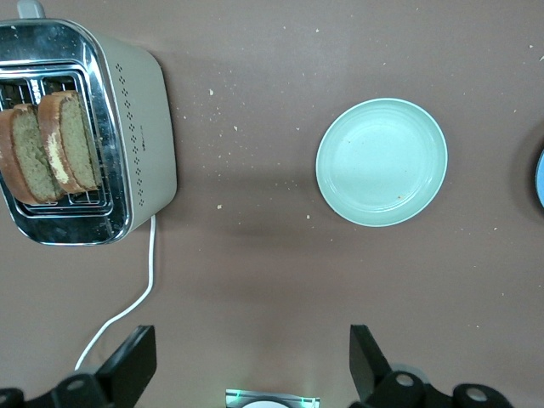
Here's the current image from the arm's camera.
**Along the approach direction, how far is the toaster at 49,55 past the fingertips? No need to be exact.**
0.19 metres.

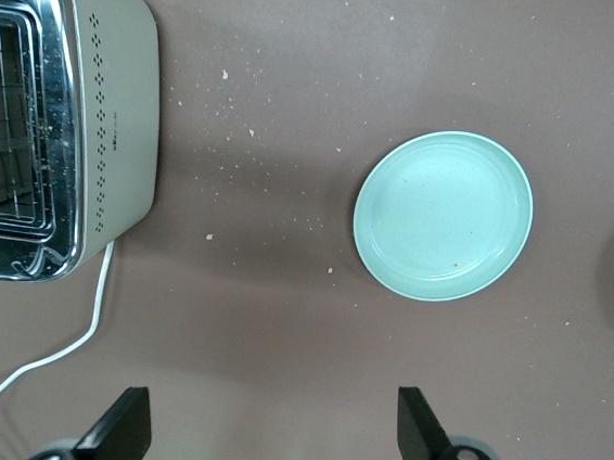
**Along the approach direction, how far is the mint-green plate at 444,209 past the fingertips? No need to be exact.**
0.33 metres.

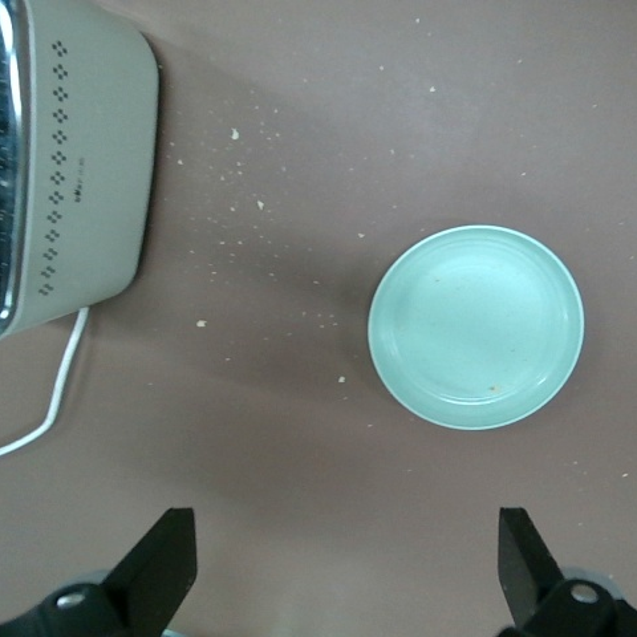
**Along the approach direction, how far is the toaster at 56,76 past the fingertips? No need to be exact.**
0.17 metres.

